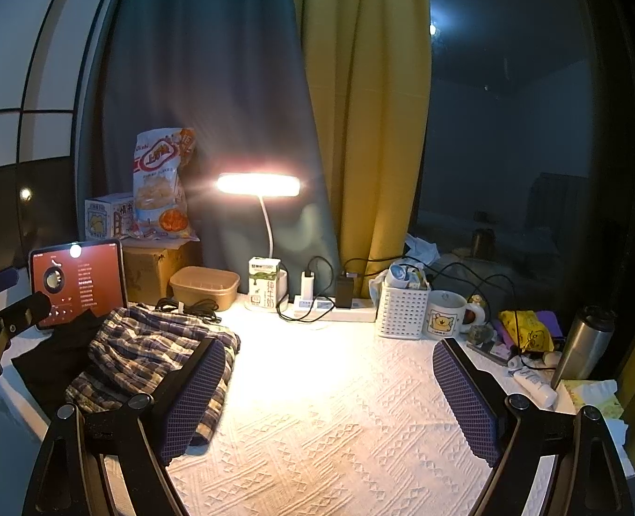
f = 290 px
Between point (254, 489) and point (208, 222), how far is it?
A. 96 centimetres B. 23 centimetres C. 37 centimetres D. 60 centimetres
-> D
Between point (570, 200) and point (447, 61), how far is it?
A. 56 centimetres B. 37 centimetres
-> A
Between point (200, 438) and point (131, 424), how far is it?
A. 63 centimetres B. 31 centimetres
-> B
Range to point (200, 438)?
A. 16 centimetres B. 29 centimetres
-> B
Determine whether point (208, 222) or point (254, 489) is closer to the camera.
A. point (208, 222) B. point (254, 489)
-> B
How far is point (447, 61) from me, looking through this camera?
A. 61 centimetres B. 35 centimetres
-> A
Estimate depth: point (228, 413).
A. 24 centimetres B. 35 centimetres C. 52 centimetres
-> B
